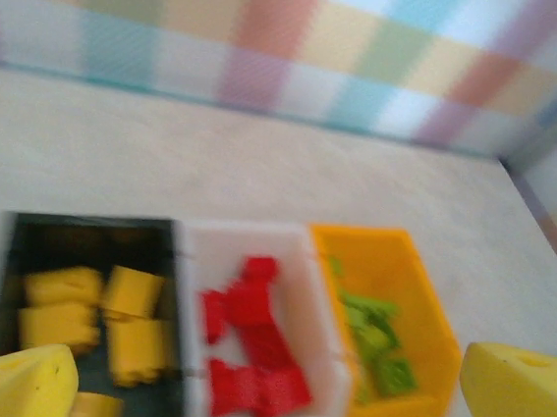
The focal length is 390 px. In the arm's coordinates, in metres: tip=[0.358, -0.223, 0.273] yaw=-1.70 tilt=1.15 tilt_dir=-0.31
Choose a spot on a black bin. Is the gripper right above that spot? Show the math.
Black bin: at (83, 233)
Spot straight below the gripper: below the image
Gap right in the image ≈ -0.077 m
Gap up in the image ≈ 0.141 m
Image right, in the arm's axes = (cos(yaw), sin(yaw)) = (cos(-1.70), sin(-1.70)) = (-0.129, -0.992)
Image up, in the arm's axes = (-sin(yaw), cos(yaw)) = (0.992, -0.129)
Move = gap right * image right + gap up * image up = -0.077 * (-0.129, -0.992) + 0.141 * (0.992, -0.129) = (0.150, 0.058) m
New position = tip + move = (0.358, -0.223) + (0.150, 0.058) = (0.508, -0.165) m
Length of the move = sqrt(0.150^2 + 0.058^2) = 0.161 m
Lined up (within 0.02 m)? 0.161 >= 0.02, so no
